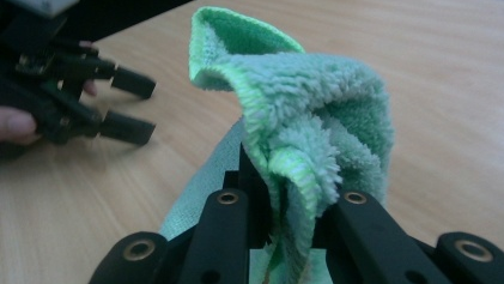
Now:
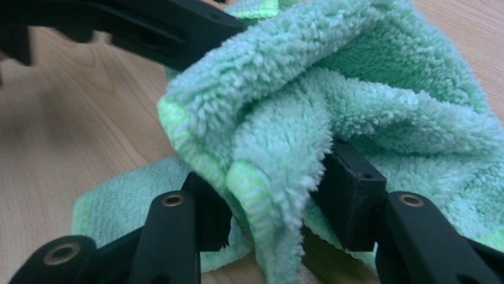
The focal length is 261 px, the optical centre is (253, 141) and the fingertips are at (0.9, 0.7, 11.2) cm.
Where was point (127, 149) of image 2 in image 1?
[110, 218]
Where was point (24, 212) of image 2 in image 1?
[25, 270]
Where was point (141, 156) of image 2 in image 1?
[121, 224]
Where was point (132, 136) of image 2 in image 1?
[115, 206]
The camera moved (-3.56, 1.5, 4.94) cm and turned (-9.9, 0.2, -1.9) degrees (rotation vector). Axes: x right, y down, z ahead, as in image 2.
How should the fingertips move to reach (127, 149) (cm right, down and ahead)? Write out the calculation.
Match in image 1: (110, 218)
Lens distortion: small, but there's too little parallax to triangulate reliably
Depth by eye ≈ 14.4 cm
Right of the camera = (x − centre x) × depth ÷ focal length = (127 − 253) × 14.4 ÷ 261 = -7.0 cm
Down from the camera = (y − centre y) × depth ÷ focal length = (149 − 141) × 14.4 ÷ 261 = 0.4 cm
From the fingertips = (right, down, depth) − fingertips = (-7.0, 0.4, 14.4) − (0.9, 0.7, 11.2) = (-7.9, -0.3, 3.2) cm
Between the fingers? no
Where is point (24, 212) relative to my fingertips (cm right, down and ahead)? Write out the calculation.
Match in image 1: (25, 270)
Lens distortion: small
With the camera's turn undone = (25, 270) rotated by (9.9, -0.2, 1.9) degrees = (35, 211)
Shift in x = 35 − 24 = 11 px
Pixels from centre = 35 − 253 = -218 px
Depth = (focal length × move right − pixels from centre × move ahead) ÷ shift = (261 × (-3.56) − (-218) × 4.94) ÷ 11 = (-929.16 − (-1076.92)) ÷ 11 = 147.76 ÷ 11 = 13.4 cm
Right of the camera = (x − centre x) × depth ÷ focal length = (24 − 253) × 13.4 ÷ 261 = -11.8 cm
Down from the camera = (y − centre y) × depth ÷ focal length = (212 − 141) × 13.4 ÷ 261 = 3.6 cm
From the fingertips = (right, down, depth) − fingertips = (-11.8, 3.6, 13.4) − (0.9, 0.7, 11.2) = (-12.7, 2.9, 2.2) cm
Between the fingers? no
